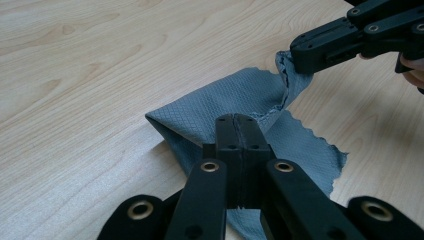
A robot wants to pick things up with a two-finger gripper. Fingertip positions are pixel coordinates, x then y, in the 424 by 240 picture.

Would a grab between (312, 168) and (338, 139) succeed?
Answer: No

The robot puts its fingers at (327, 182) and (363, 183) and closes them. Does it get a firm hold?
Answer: No

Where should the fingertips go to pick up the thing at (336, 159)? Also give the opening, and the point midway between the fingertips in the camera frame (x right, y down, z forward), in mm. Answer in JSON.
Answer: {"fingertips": [[318, 157], [352, 158]], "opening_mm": 36, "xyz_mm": [113, 34, 196]}

